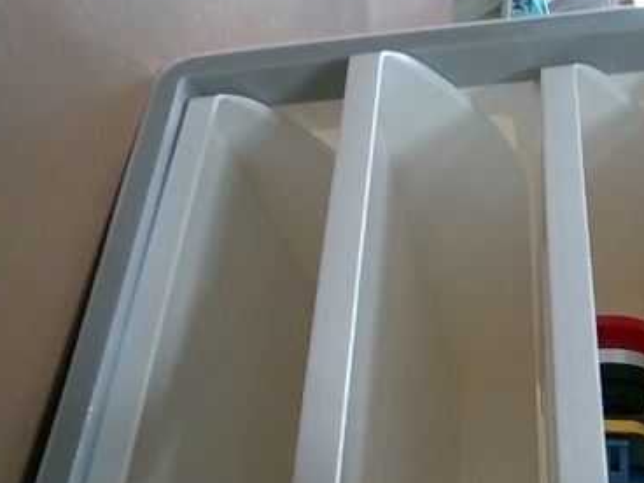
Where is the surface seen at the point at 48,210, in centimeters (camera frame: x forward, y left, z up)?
(21.3, 8.0, 0.8)

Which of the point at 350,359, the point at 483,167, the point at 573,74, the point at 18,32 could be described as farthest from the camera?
the point at 483,167

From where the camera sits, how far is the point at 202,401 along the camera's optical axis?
23.8cm

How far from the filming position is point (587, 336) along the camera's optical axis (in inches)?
7.08

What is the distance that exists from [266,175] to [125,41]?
0.072 meters

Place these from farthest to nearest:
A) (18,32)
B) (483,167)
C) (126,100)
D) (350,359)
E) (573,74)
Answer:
(483,167), (126,100), (573,74), (18,32), (350,359)

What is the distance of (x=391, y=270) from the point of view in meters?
0.255

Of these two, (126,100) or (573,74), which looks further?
(126,100)

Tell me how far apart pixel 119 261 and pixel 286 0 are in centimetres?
24.9

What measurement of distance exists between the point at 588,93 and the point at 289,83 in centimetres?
11.1

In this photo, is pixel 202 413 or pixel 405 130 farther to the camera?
pixel 405 130

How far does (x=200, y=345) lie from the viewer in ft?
0.787

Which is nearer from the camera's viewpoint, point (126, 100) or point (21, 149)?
point (21, 149)

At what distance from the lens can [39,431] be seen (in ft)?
0.663

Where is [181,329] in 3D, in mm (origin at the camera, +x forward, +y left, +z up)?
(230, 46, -30)

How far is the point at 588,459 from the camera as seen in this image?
162 millimetres

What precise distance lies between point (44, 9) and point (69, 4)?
0.013 metres

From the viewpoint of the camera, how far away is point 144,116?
26.5cm

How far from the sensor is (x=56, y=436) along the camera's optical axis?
201mm

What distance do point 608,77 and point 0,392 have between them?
0.222m

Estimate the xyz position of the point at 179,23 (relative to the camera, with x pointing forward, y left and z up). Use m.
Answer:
(0.297, 0.057, 0.088)

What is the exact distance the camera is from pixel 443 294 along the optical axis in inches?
14.34

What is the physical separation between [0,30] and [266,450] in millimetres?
178
